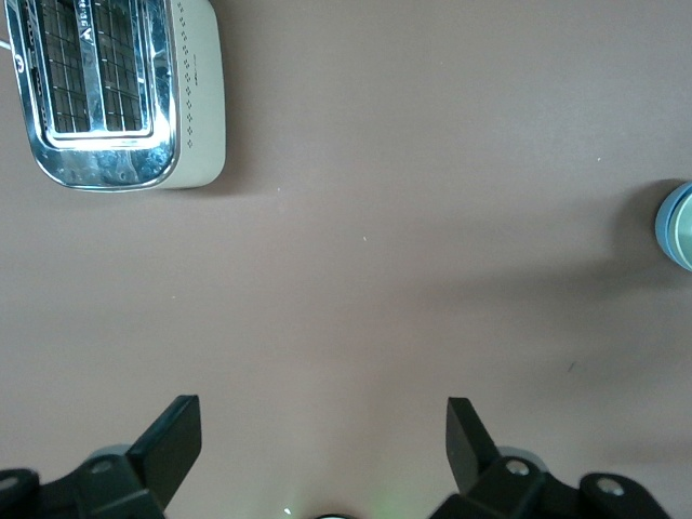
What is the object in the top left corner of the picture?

It is a two-slot toaster with a shiny metal top and a pale body.

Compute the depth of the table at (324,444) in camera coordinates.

66.7 centimetres

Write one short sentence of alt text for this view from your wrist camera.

An open black gripper above a plain greyish surface, with a toaster at the upper left and a round blue object at the right edge.

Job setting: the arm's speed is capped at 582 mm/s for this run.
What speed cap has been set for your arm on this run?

The arm's speed is capped at 582 mm/s.

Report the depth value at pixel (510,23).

54.2 centimetres

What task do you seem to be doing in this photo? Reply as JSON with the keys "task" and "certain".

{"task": "unclear; the open gripper is over a mostly bare surface with nothing held", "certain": false}

